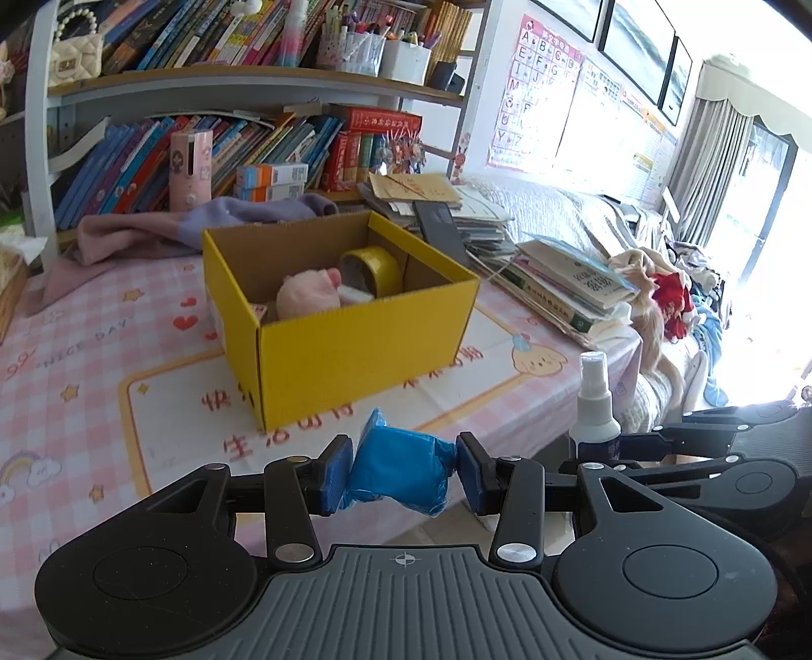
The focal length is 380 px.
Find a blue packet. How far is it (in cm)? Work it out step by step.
Pixel: (404, 466)
Opposite edges: (355, 456), (447, 483)
Apparent span = sqrt((447 - 355)^2 + (483 - 456)^2) = 96 px
True span: about 3.5 cm
Depth = focal length * true span / apparent span = 380 * 3.5 / 96 = 13.9 cm
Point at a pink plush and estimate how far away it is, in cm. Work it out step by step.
Pixel: (308, 292)
Opposite edges: (276, 300), (340, 284)
Apparent span = sqrt((340 - 276)^2 + (300 - 284)^2) = 66 px
True span: about 7.4 cm
Depth = focal length * true span / apparent span = 380 * 7.4 / 66 = 42.6 cm
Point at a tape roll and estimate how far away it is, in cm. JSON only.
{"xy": [370, 269], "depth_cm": 46.2}
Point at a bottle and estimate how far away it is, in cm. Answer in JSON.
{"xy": [593, 434], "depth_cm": 19.7}
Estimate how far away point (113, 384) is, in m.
0.32
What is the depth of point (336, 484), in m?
0.11
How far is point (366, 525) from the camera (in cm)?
32.5
